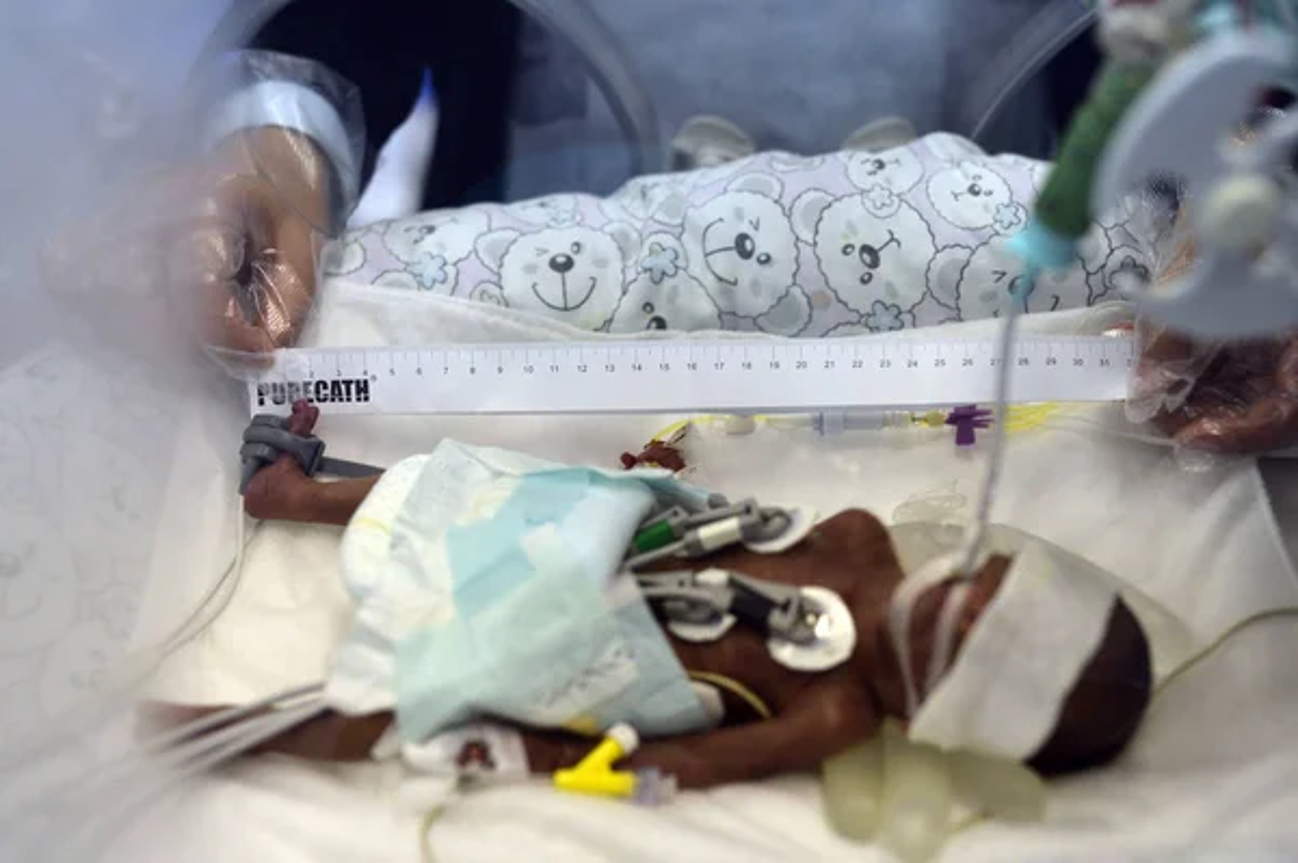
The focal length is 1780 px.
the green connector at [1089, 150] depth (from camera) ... 46.3 cm.
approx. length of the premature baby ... 32.0 cm.
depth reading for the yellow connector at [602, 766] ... 56.6 cm.
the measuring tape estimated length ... 34.7 cm.
